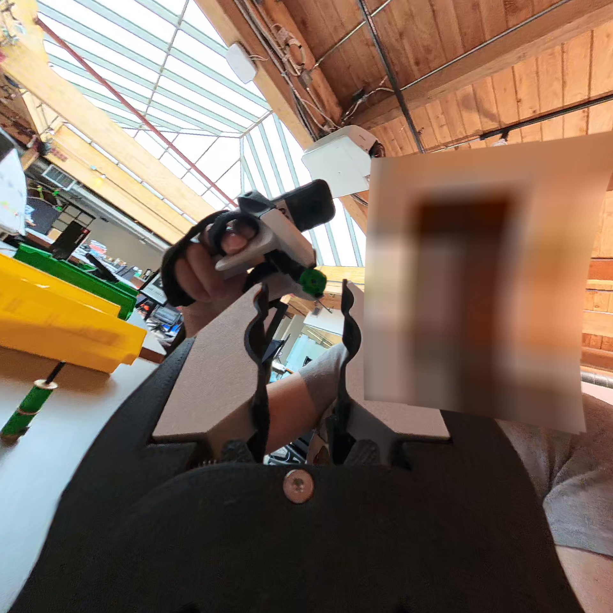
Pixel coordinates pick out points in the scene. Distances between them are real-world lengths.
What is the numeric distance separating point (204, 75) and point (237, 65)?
2900 mm

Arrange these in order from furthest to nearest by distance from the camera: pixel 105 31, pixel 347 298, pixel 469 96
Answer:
pixel 105 31 > pixel 469 96 > pixel 347 298

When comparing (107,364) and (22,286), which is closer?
(22,286)

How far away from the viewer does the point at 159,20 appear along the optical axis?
3670mm

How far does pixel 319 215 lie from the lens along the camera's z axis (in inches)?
11.24

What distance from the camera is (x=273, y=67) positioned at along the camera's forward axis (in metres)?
2.229

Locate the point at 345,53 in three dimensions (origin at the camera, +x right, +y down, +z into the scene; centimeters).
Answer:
(34.5, -225.5, 228.9)

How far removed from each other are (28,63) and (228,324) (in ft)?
23.594

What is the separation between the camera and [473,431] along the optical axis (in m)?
0.063

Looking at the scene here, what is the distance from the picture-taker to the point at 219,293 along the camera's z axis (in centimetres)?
22.6

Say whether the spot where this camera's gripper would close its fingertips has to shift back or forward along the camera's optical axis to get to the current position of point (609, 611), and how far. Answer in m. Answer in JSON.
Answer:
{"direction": "forward", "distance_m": 0.046}

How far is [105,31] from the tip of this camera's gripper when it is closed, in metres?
6.612

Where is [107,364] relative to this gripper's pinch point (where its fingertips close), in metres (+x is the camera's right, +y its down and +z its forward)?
(-0.379, 0.125, 0.338)

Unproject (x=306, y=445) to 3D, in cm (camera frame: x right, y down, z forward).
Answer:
(0.3, 74.1, 137.3)

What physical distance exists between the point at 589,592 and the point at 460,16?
9.252 feet

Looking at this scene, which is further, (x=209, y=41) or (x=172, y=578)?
(x=209, y=41)

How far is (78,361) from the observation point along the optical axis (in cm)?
45.7

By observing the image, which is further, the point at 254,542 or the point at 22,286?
the point at 22,286

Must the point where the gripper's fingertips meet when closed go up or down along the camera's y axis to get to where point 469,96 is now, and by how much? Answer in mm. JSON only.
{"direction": "up", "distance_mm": 1728}

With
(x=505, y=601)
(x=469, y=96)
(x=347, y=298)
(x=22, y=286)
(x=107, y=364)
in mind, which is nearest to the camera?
(x=505, y=601)

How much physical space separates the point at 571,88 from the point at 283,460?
3.414 metres

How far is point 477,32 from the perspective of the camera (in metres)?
1.782

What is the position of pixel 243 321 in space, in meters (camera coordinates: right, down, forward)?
(-0.025, 0.006, 0.101)

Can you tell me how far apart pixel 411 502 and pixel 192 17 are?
5.401 metres

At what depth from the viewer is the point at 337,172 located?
93.60 inches

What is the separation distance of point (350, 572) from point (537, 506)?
1.55 inches

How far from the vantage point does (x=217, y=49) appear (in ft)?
12.149
